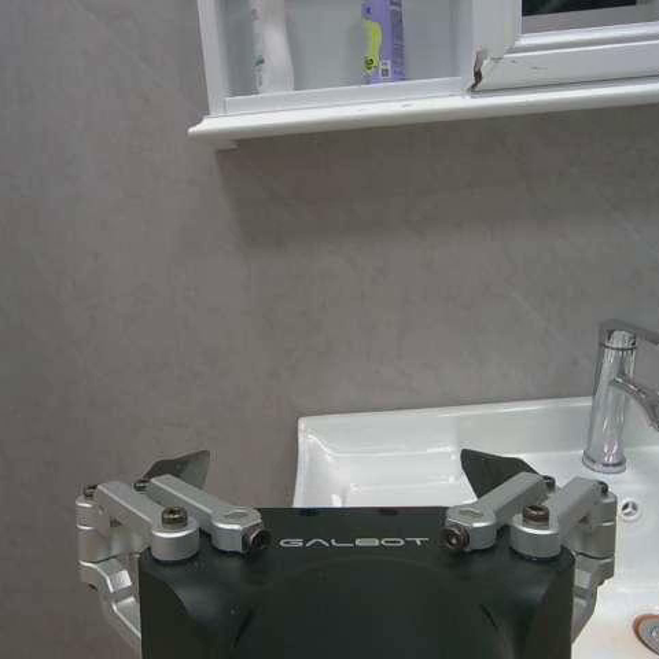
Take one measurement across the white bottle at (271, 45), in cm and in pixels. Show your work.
Physical span ≈ 3.7 cm
Edge pixels: (254, 47), (288, 44)
Apparent span = √((288 - 254)² + (47 - 44)²) = 34 px
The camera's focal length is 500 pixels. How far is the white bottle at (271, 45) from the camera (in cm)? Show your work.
Distance from the camera = focal length · physical span / apparent span = 500 · 3.7 / 34 = 54.4 cm
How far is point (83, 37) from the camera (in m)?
0.58
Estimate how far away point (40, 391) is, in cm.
69.8
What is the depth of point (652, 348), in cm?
65.7
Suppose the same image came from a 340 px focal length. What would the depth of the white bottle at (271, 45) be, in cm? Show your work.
Distance from the camera = focal length · physical span / apparent span = 340 · 3.7 / 34 = 37.0 cm
